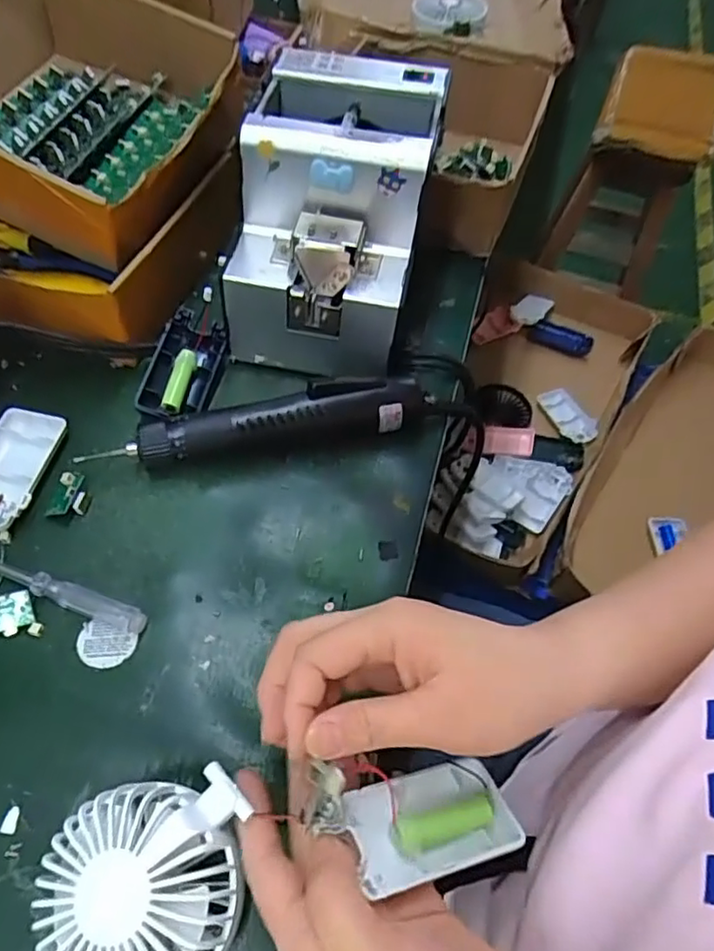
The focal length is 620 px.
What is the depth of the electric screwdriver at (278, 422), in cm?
42.7
